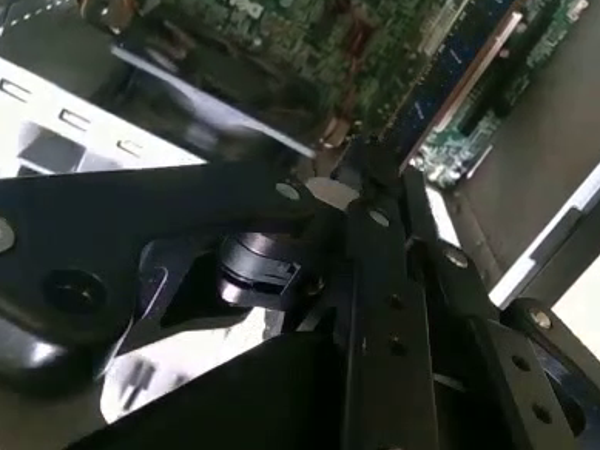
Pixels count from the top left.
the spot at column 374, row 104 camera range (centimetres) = 38.8
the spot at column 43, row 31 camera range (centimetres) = 26.7
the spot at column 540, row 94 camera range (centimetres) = 36.3
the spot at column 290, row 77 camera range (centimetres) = 32.6
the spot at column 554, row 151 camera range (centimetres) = 32.5
